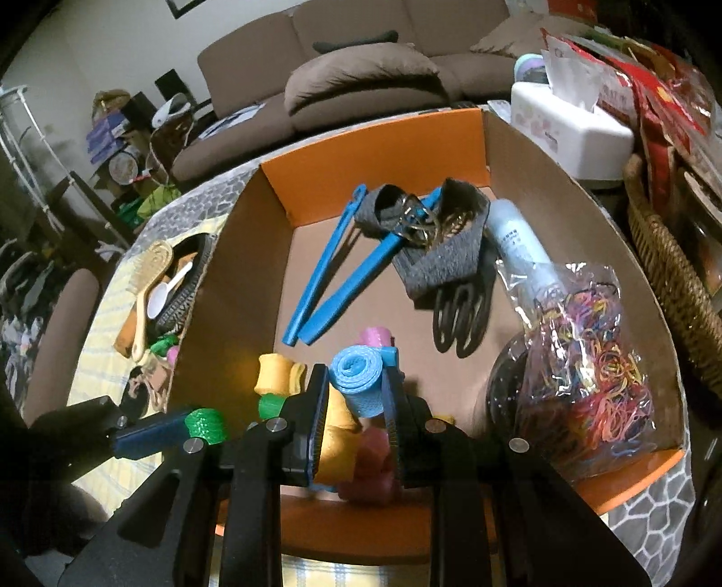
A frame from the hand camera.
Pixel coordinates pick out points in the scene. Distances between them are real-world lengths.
point-to-point distance the point at (x=302, y=464)–the point at (x=260, y=95): 163.6 cm.
measured depth of the point at (x=481, y=370): 17.0 cm.
distance camera to the point at (x=417, y=321): 20.6 cm.
the point at (x=302, y=464)-the point at (x=260, y=95) closer to camera: The point at (x=302, y=464).
nearer item, the point at (x=127, y=367) vs the point at (x=340, y=62): The point at (x=127, y=367).
camera range to the point at (x=497, y=372): 11.3 cm.
